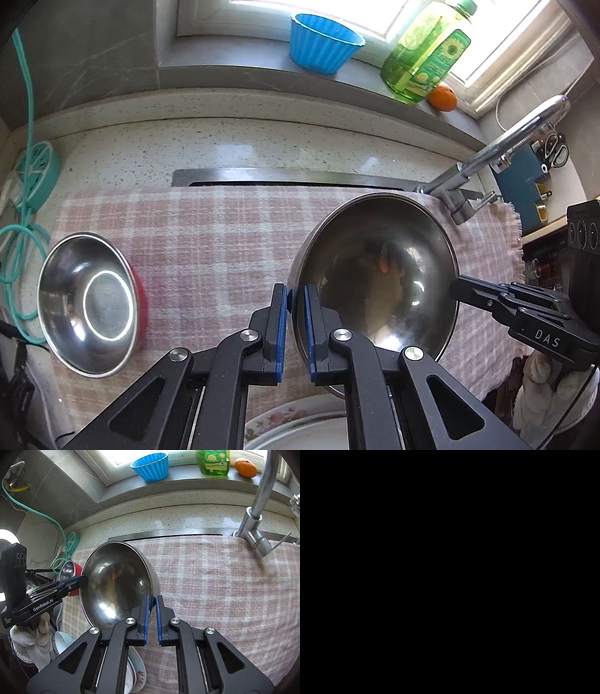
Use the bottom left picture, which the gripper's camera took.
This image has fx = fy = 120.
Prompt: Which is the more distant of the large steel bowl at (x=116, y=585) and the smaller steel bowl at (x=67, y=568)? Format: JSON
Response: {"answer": "smaller steel bowl"}

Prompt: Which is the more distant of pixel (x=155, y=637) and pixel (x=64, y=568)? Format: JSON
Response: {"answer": "pixel (x=64, y=568)"}

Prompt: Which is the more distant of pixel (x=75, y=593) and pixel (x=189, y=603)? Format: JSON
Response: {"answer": "pixel (x=75, y=593)"}

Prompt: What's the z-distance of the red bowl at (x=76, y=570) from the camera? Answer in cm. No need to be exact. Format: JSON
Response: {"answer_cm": 27}

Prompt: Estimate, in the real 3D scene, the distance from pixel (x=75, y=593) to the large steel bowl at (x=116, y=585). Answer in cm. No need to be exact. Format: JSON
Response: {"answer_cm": 19}

